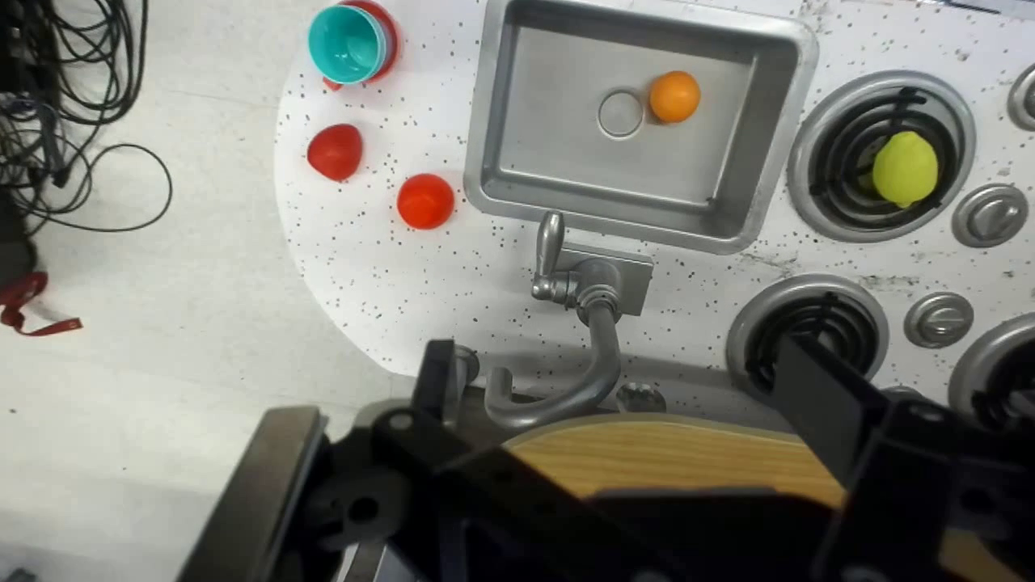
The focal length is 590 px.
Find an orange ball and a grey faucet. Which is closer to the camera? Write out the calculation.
Orange ball: at (673, 95), depth ≈ 49.3 cm
Grey faucet: at (601, 347), depth ≈ 40.4 cm
Compare the depths: 40.4 < 49.3
Closer to the camera: grey faucet
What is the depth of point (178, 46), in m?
1.009
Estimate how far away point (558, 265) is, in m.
0.493
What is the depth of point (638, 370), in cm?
55.5
